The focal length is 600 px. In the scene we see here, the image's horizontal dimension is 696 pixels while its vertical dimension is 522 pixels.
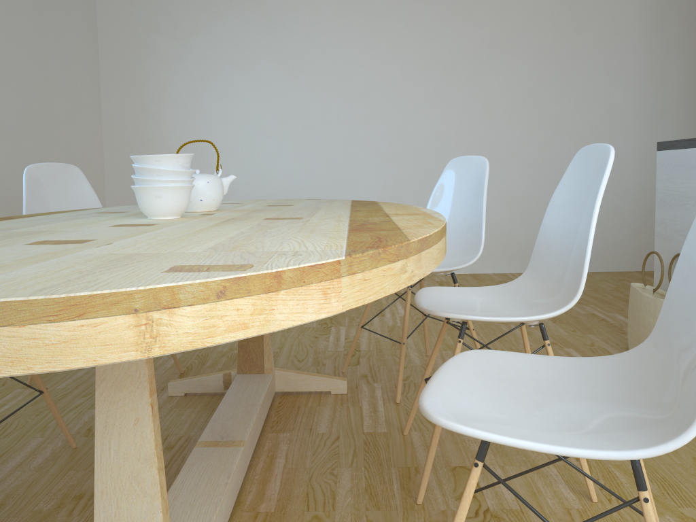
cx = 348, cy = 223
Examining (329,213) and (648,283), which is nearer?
(329,213)

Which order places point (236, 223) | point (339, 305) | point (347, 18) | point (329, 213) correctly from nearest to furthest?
point (339, 305) < point (236, 223) < point (329, 213) < point (347, 18)

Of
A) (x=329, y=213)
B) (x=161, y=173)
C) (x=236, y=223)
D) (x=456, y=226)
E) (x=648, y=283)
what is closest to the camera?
(x=236, y=223)

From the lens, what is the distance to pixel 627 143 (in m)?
4.87

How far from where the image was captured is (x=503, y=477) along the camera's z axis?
1.63 m

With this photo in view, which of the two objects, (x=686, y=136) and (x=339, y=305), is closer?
(x=339, y=305)

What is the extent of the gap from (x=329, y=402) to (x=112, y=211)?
101 centimetres

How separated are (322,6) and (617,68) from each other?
2.42m

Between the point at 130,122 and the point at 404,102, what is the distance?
223cm

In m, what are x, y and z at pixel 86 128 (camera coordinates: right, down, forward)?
(-2.00, -0.73, 4.61)

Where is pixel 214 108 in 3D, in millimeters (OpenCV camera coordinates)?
(-1084, -930, 4881)

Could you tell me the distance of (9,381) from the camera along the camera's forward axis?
2485 millimetres

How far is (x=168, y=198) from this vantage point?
1.43m

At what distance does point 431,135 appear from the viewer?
4882mm

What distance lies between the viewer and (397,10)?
15.8ft

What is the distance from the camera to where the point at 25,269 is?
2.20 ft

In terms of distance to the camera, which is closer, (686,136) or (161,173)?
(161,173)

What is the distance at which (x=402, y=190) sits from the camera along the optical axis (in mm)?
4918

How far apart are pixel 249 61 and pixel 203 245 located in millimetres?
4220

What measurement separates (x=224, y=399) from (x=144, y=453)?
1.03 meters

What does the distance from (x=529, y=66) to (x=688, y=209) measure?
2695 mm

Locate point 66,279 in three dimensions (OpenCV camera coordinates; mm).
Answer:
(-280, 56, 598)

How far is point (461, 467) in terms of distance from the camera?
5.55 feet
